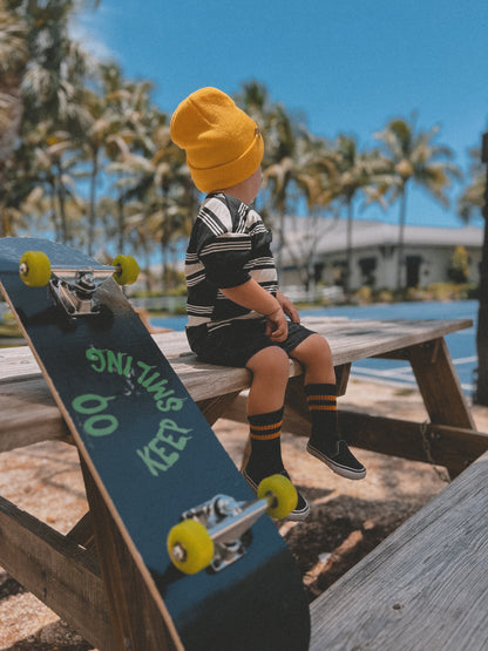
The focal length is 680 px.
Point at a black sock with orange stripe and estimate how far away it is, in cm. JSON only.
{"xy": [265, 445], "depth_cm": 127.0}
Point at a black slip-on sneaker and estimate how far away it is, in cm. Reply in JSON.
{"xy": [339, 460], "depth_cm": 139.7}
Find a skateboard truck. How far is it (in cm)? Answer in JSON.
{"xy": [225, 526], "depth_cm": 88.2}
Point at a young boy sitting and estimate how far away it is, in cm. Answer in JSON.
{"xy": [249, 289], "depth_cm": 126.6}
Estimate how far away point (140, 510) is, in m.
0.93
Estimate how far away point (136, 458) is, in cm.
97.9
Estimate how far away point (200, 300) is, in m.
1.38
